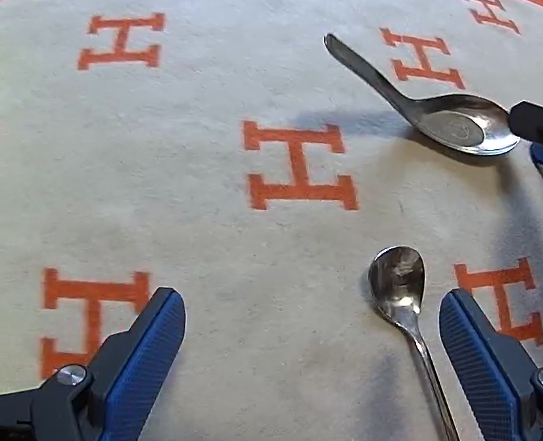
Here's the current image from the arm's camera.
Operator: Which object has the greater depth, the teaspoon located at (399, 284) or the spot at pixel (442, 160)?
Robot: the spot at pixel (442, 160)
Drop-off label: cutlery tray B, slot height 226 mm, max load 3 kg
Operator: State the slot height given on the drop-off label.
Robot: 226 mm
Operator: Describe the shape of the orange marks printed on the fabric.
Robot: They are shaped like a capital letter H with serifs, turned at an angle.
Operator: What depth does the camera see the spot at pixel (87, 198) at?
Robot: 0.160 m
Operator: Find which of the soup spoon located at (465, 129) and the cloth located at (192, 218) lies farther from the camera.
Robot: the soup spoon
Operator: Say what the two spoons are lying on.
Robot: a pale patterned cloth
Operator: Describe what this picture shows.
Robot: Two metal spoons lie on a pale cloth printed with orange letter shapes, with dark blue and black gripper fingers at the bottom of the view.
